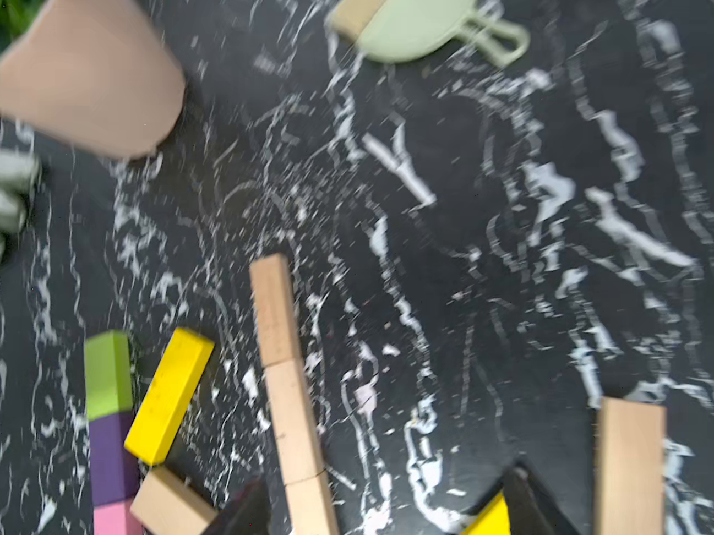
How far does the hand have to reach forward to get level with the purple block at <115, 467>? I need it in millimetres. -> roughly 127 millimetres
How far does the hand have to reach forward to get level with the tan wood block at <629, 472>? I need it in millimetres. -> roughly 79 millimetres
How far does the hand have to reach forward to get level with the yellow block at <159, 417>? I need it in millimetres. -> roughly 144 millimetres
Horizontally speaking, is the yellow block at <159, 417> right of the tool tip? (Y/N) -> N
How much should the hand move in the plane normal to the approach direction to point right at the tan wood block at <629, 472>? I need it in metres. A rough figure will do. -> 0.13 metres right and 0.09 metres down
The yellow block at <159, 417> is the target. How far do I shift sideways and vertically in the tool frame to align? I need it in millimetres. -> 178 millimetres left and 124 millimetres down
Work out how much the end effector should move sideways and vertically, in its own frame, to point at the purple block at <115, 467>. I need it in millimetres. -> 211 millimetres left and 155 millimetres down
